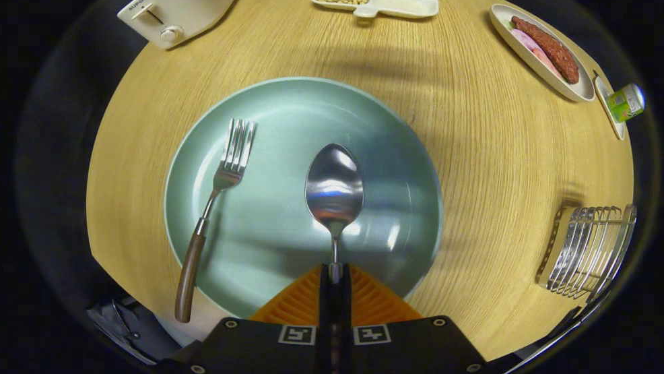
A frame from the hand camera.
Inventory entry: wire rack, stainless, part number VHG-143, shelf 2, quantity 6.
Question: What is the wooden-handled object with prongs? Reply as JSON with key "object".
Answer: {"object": "fork"}

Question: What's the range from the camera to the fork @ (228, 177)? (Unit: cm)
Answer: 17.3 centimeters

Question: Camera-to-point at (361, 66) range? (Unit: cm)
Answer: 17.9 centimeters

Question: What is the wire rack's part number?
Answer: VHG-143

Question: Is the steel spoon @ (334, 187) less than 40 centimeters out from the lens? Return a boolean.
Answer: True

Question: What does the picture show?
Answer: A gripper holds a utensil over a plate on a wooden table, with a toaster-like appliance, food and a wire rack around the edges.

